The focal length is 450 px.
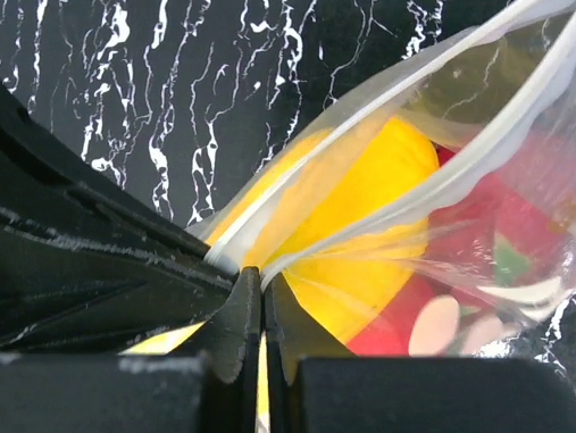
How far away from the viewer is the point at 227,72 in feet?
1.26

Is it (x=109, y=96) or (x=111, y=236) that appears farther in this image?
(x=109, y=96)

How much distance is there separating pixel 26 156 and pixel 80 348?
2.33 inches

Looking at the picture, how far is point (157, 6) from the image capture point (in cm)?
41.4

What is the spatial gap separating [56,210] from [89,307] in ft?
0.11

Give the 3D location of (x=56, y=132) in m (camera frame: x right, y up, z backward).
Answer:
(-0.257, 0.093, -0.481)

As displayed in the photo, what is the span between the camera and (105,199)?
11.6cm

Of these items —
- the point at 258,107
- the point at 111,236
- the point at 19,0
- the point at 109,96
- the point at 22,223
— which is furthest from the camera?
the point at 19,0

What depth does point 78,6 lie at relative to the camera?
1.505ft

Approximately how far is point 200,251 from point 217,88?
28.3 cm

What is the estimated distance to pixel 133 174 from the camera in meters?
0.43

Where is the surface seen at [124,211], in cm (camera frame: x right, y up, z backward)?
(-4.5, 0.1, -11.9)

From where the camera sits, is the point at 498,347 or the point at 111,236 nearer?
the point at 111,236

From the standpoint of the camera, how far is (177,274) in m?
0.13

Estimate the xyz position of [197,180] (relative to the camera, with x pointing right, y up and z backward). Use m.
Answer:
(-0.083, 0.033, -0.403)

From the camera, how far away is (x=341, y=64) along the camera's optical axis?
0.34 m

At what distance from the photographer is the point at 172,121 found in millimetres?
413

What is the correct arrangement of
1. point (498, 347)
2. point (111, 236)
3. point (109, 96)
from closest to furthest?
point (111, 236), point (498, 347), point (109, 96)

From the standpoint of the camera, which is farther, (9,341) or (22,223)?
(9,341)

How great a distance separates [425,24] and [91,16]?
0.34m

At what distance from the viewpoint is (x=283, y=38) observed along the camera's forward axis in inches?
14.23

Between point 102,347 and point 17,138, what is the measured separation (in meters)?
0.07

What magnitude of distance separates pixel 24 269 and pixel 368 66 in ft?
0.94
